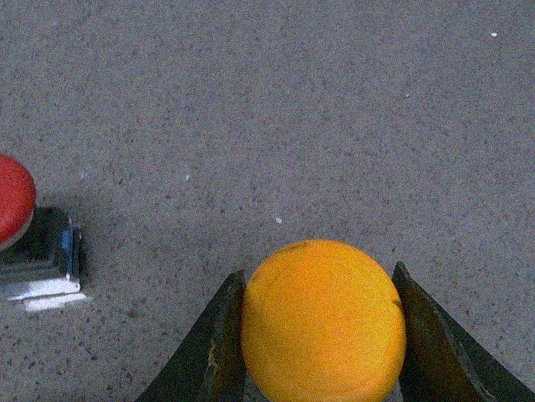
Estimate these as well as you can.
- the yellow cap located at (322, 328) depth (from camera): 8.3 cm
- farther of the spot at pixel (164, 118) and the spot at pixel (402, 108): the spot at pixel (402, 108)
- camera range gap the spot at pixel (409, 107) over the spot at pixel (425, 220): 4.8 cm
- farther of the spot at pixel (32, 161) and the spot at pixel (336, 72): the spot at pixel (336, 72)
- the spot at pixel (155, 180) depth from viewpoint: 21.8 cm
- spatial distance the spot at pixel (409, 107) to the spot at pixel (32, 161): 24.5 cm
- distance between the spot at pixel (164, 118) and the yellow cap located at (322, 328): 19.1 cm
